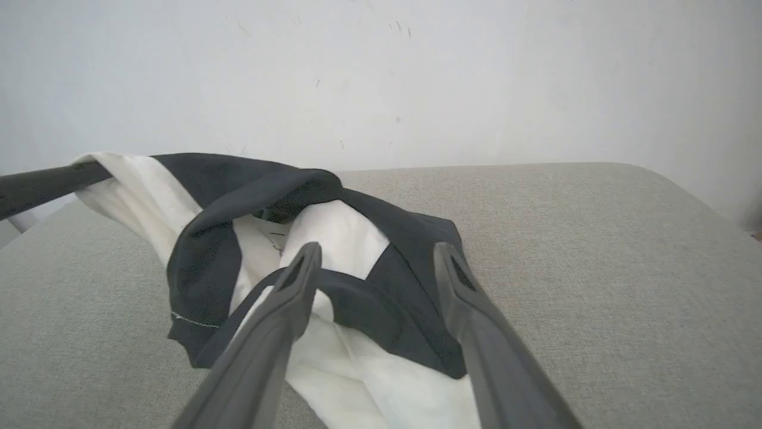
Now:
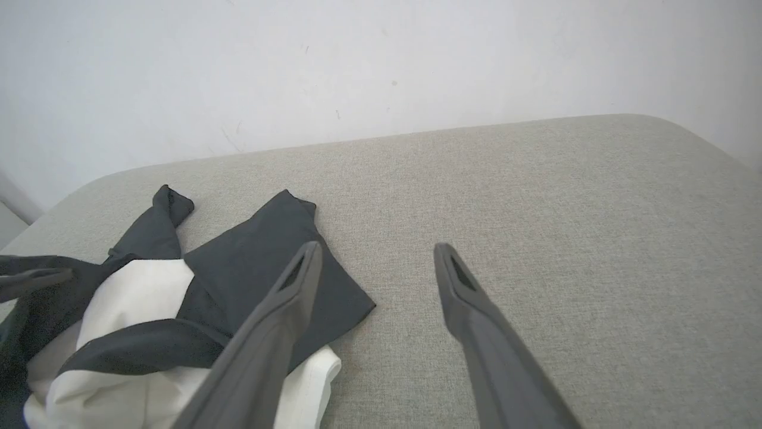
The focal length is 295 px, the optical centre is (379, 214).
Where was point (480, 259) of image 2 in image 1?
hidden
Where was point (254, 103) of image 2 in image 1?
[262, 128]
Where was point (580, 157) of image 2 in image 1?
[572, 202]
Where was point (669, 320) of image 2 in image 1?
[655, 367]
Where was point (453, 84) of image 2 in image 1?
[454, 124]
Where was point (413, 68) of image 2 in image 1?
[417, 107]
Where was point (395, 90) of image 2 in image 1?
[398, 126]
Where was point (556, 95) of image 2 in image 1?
[550, 141]
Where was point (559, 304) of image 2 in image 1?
[552, 347]
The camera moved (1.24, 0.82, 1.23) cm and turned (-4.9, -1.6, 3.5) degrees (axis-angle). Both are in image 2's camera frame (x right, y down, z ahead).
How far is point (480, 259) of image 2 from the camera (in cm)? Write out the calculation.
Match in image 1: hidden, so can't triangulate
Depth by eye ≈ 25.6 cm
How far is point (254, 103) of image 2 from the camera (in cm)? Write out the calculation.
Match in image 1: (262, 128)
Lens distortion: small
Corrected for the turn = (262, 128) rotated by (4.9, 1.6, -3.5) degrees = (262, 108)
Shift in x = 262 - 254 = 8 px, too small to triangulate
Depth by eye ≈ 61.1 cm
